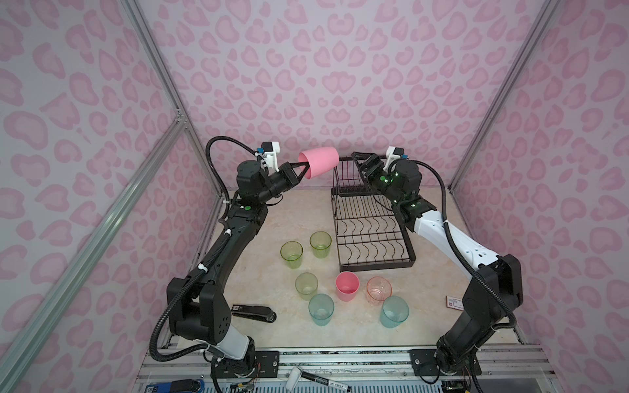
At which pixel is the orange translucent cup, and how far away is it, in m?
(378, 288), 0.896 m
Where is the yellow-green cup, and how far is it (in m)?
(306, 286), 0.898 m
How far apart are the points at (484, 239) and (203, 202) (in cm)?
126.8
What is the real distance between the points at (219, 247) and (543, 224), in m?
0.95
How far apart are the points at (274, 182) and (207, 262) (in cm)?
27.3
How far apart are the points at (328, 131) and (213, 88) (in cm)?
45.7
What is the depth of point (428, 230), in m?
0.58
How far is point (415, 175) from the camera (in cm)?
59.4
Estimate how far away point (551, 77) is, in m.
0.73
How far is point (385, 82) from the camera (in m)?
0.89
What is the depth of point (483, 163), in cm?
104.7
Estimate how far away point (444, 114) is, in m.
0.98
